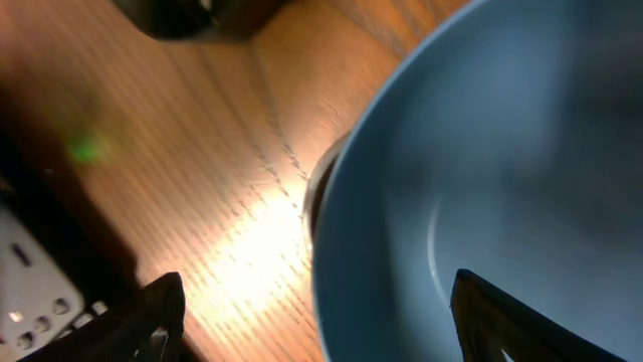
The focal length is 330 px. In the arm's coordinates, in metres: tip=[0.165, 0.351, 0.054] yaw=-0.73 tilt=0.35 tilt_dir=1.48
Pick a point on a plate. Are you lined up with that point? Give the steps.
Plate: at (501, 151)
Going straight down, the gripper lands at: (327, 277)
Error right in the picture ≈ 0.065 m
Error up in the picture ≈ 0.040 m
Picture right, in the arm's axes = (cos(yaw), sin(yaw)) = (cos(-0.73), sin(-0.73)) = (0.745, -0.667)
Picture up, in the arm's axes = (-sin(yaw), cos(yaw)) = (0.667, 0.745)
Move = error right × picture right + error up × picture up = 0.065 × (0.745, -0.667) + 0.040 × (0.667, 0.745) = (0.075, -0.014) m
Target = tip + move = (0.165, 0.351) + (0.075, -0.014) = (0.240, 0.337) m
Length of the move = √(0.075² + (-0.014)²) = 0.076 m
Lined up (within 0.02 m)? 0.076 ≥ 0.02, so no
